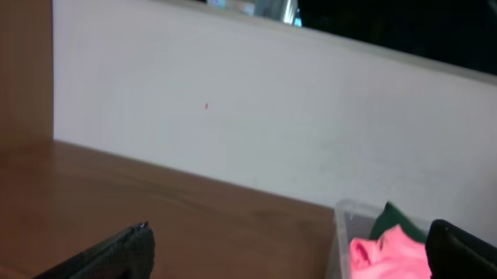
Question: What distance separates the pink garment at (x=389, y=259) from the camera?
Answer: 11.8 inches

Question: Does the pink garment at (x=389, y=259) appear on the left or right relative to the tool tip?
Answer: Right

Question: What vertical jog, in the gripper's own frame, puts the fingertips in line with the pink garment at (x=389, y=259)?
Answer: 7.0 inches down

